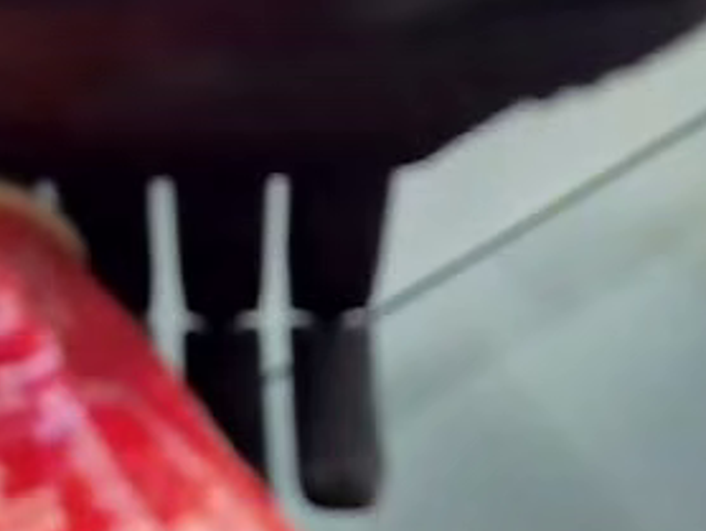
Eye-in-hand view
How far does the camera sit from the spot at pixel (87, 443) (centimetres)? It's roughly 8.4 cm from the lens.
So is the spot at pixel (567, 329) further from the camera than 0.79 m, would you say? No.
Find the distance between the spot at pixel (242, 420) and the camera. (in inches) It's roughly 5.2 in from the lens.
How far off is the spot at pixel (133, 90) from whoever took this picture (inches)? The spot at pixel (133, 90) sits about 2.4 in away.
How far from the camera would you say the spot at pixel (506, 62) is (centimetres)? Maybe 6.8 cm.
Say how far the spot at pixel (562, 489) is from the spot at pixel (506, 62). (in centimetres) That's roughly 24.6 cm.
